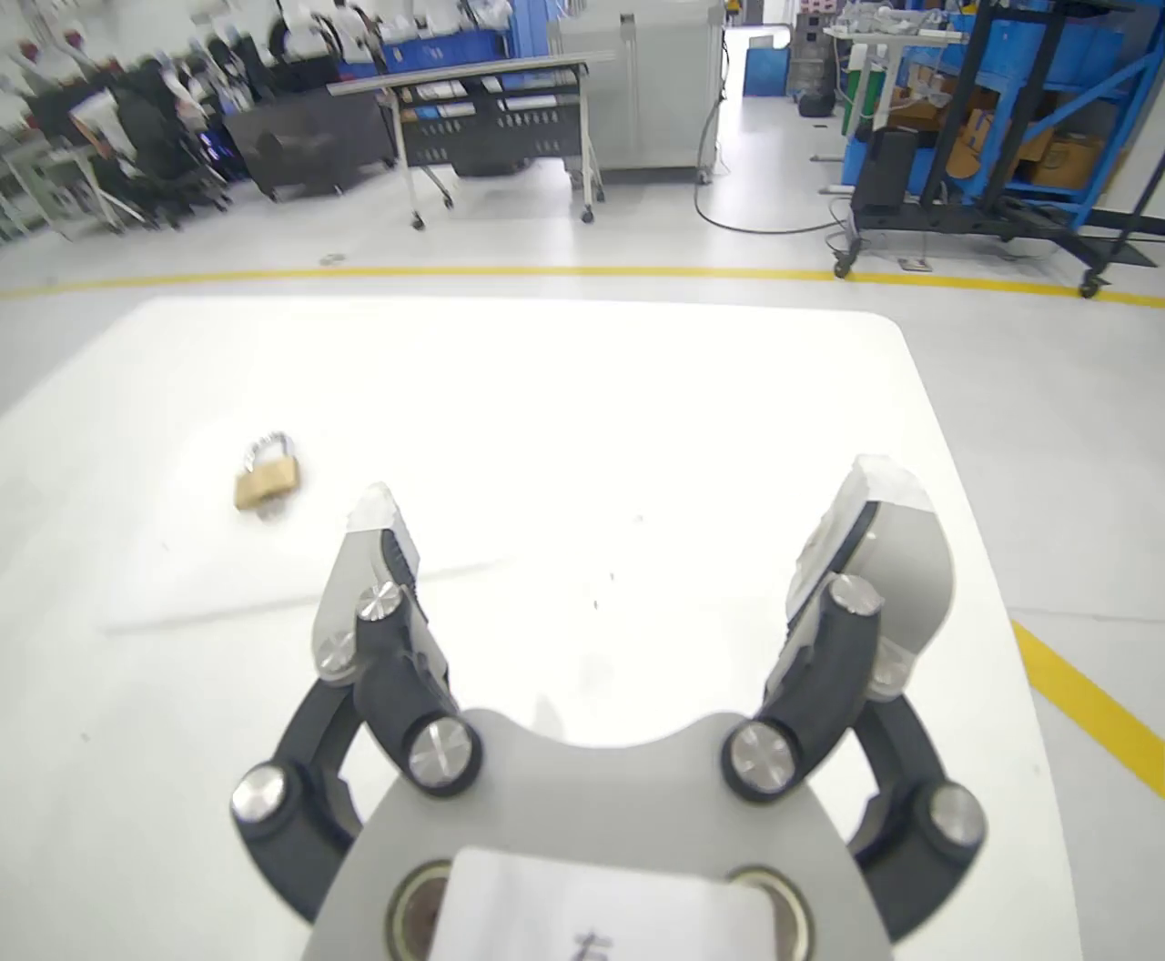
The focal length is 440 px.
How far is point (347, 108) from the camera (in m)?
3.47
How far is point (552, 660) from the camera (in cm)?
24.0
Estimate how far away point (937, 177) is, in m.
1.70
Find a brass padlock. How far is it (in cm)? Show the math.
Location: (273, 479)
Opposite edges: (236, 483), (294, 457)
Size in pixels = √((294 − 236)² + (483 − 457)²) = 64 px
Real size ≈ 5.0 cm
Distance from the camera = focal length × real size ÷ size in pixels = 440 × 5.0 ÷ 64 = 34.4 cm
